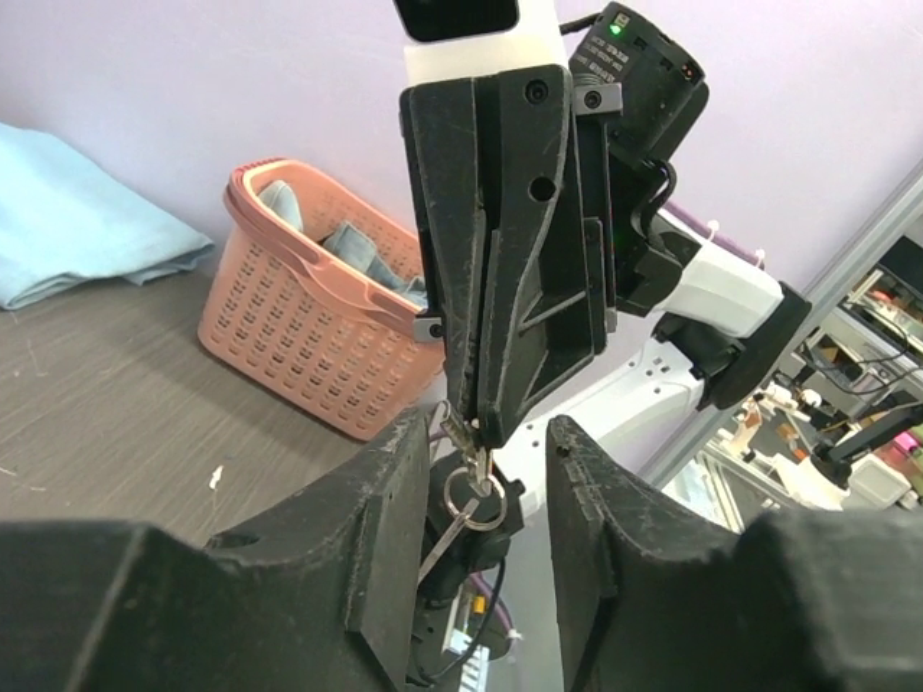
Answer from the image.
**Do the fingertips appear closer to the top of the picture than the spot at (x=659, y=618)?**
yes

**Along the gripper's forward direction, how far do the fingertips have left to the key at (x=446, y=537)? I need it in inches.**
4.7

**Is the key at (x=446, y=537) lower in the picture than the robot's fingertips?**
yes

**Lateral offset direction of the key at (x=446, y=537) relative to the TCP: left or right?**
left

